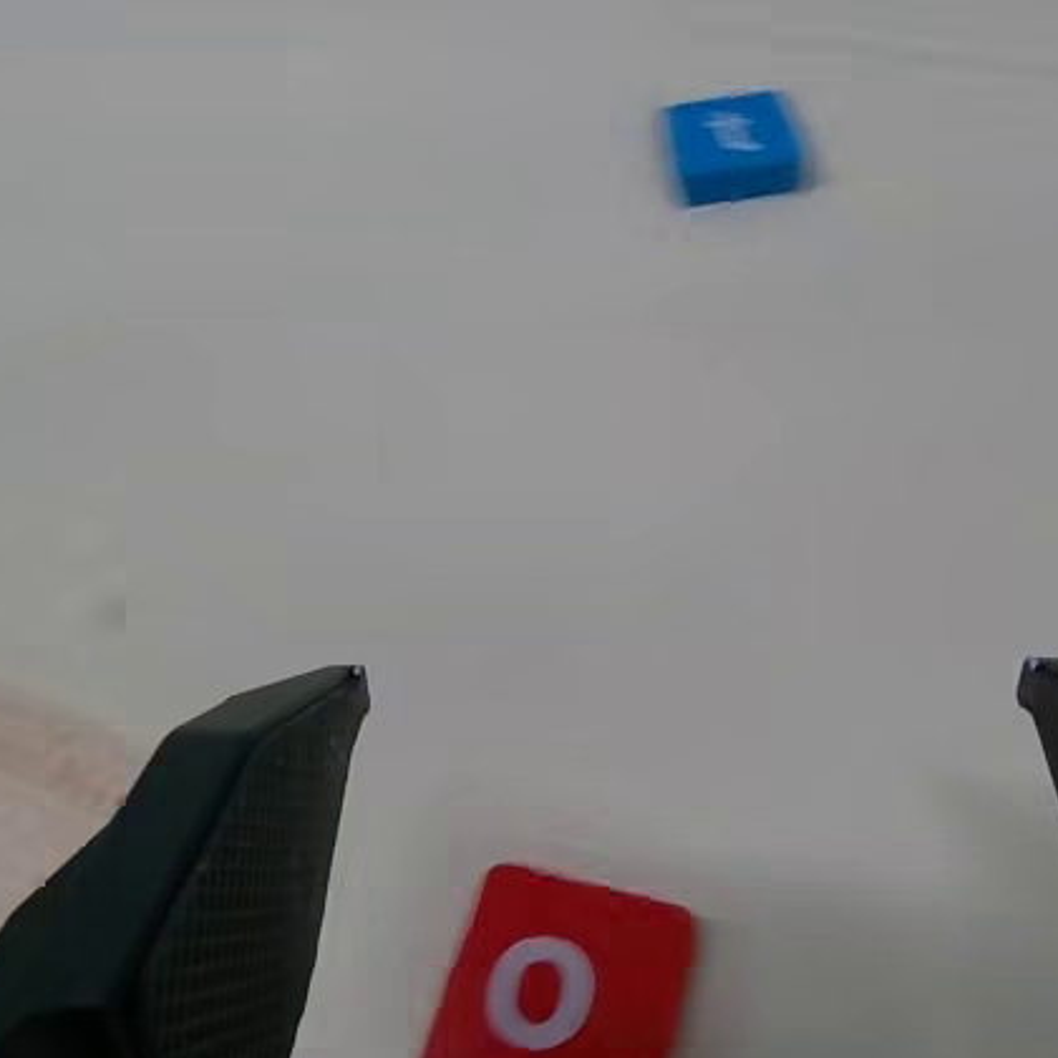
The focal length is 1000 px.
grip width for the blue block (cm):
3.2
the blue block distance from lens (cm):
23.0
